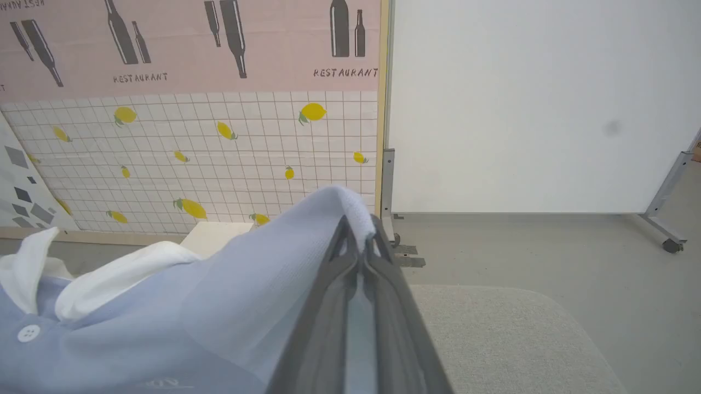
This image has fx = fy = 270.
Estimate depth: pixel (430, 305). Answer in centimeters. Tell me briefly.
Pixel (430, 305) sits 44.0 cm from the camera.
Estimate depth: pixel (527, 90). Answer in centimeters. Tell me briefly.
Pixel (527, 90) sits 80.8 cm from the camera.
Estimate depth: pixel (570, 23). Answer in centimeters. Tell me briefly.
Pixel (570, 23) sits 70.5 cm from the camera.
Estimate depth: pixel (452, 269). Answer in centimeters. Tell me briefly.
Pixel (452, 269) sits 90.1 cm from the camera.
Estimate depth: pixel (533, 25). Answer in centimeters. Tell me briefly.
Pixel (533, 25) sits 71.6 cm from the camera.
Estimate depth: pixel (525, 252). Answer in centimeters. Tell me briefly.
Pixel (525, 252) sits 95.4 cm from the camera.
